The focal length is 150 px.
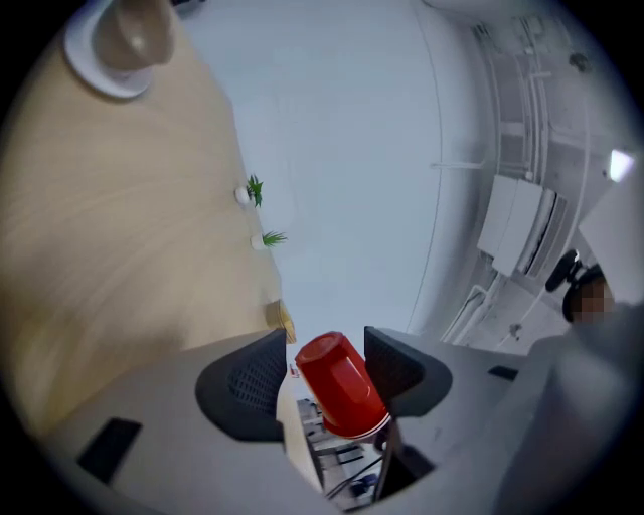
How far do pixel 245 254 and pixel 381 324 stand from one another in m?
1.75

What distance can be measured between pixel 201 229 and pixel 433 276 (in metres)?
2.00

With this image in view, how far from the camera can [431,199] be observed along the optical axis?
1.05 metres

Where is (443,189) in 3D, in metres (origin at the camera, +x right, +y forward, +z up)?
(1.006, 1.032, 0.559)

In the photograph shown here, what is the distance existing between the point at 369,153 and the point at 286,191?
53.8 centimetres

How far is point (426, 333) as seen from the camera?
2404mm

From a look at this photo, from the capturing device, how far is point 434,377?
0.04 meters

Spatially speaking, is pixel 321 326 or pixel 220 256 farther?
pixel 321 326

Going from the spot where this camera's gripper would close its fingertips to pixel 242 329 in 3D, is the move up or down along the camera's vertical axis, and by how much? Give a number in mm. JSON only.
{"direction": "down", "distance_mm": 104}

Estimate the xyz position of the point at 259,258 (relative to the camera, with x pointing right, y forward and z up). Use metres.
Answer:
(-0.263, 0.580, -0.011)

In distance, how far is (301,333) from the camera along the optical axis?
4.333ft

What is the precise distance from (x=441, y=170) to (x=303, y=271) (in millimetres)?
1337

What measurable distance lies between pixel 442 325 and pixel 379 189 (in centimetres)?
293.0

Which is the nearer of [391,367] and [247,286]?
[391,367]

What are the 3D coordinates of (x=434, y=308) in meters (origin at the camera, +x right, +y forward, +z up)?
(1.685, 1.964, -0.816)

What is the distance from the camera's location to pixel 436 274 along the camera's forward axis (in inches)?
60.57

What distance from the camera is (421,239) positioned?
3.986ft

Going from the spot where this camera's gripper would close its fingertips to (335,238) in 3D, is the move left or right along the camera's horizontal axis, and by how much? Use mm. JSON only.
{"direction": "right", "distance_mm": 64}

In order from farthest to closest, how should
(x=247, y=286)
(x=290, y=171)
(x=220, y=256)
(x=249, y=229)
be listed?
(x=290, y=171)
(x=249, y=229)
(x=247, y=286)
(x=220, y=256)

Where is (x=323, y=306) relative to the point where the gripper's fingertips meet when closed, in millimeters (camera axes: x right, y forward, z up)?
(-16, 1121, -375)

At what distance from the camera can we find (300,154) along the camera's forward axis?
0.69 metres

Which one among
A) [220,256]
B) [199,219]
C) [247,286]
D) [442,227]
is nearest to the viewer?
[199,219]

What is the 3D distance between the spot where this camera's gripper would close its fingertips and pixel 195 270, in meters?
0.23

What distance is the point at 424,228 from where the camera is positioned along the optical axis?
116.5 centimetres

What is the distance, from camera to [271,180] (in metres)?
0.72

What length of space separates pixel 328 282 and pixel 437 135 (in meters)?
1.41

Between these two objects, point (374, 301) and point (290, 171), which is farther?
point (374, 301)
